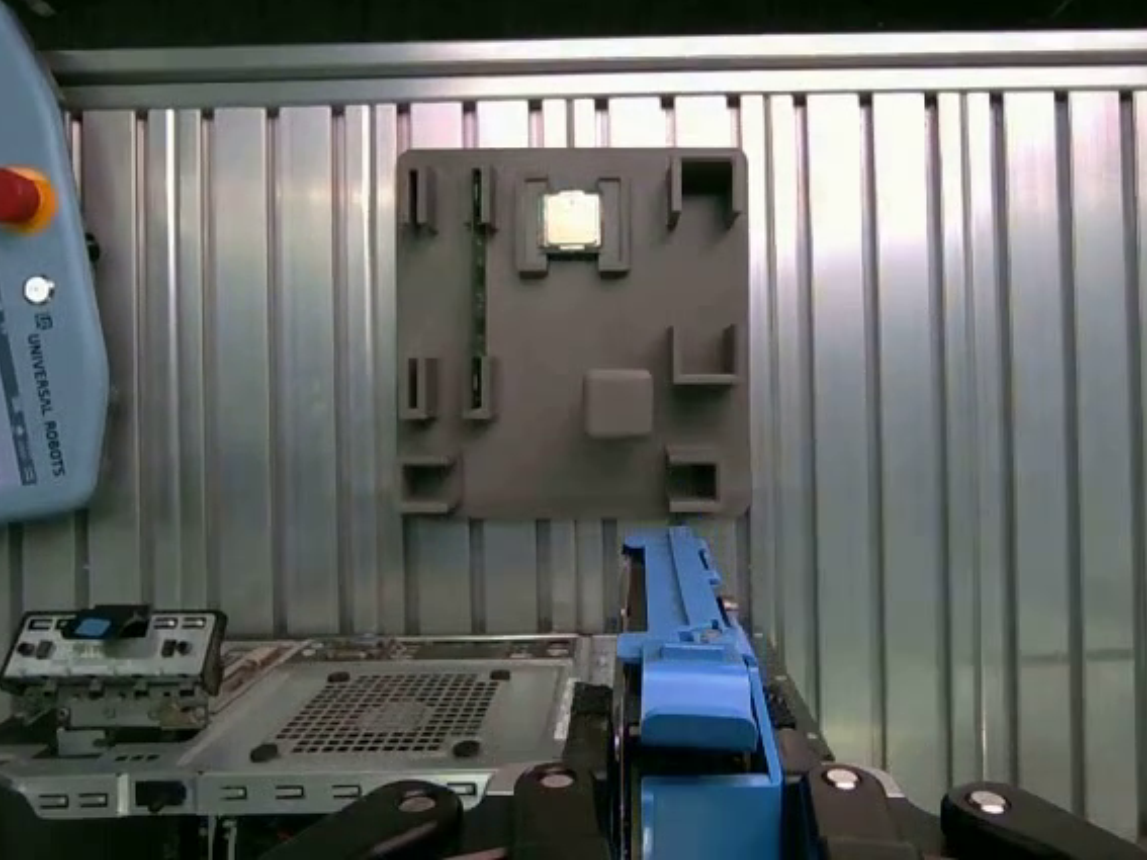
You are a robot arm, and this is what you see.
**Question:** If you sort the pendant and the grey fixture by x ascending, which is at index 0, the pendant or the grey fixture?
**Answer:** the pendant

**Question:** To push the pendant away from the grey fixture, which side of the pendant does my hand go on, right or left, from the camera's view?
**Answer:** right

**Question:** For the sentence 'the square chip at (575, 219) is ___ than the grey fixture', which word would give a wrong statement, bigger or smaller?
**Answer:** bigger

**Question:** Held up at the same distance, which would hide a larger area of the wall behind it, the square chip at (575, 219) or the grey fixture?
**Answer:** the grey fixture

